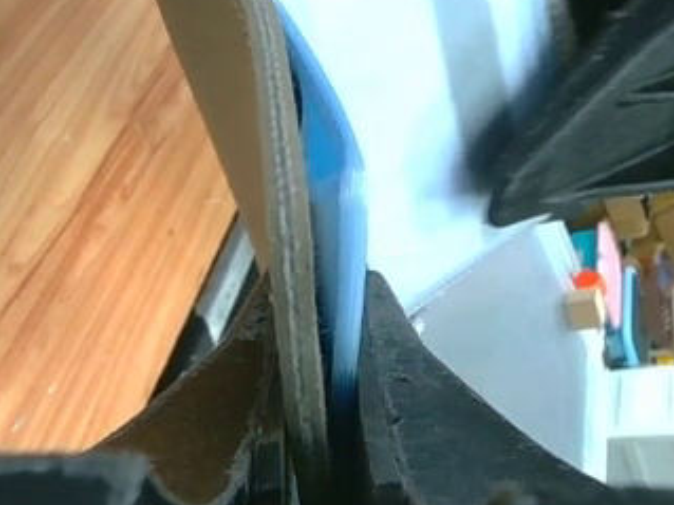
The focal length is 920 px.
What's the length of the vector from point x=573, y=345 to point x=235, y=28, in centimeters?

~82.0 cm.

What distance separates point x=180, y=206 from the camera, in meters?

~0.361 m.

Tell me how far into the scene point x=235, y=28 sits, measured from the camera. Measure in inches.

~4.2 in.

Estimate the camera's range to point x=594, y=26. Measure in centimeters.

~20.0 cm.

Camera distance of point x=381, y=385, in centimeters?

~9.6 cm.

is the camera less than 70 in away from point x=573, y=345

Yes.

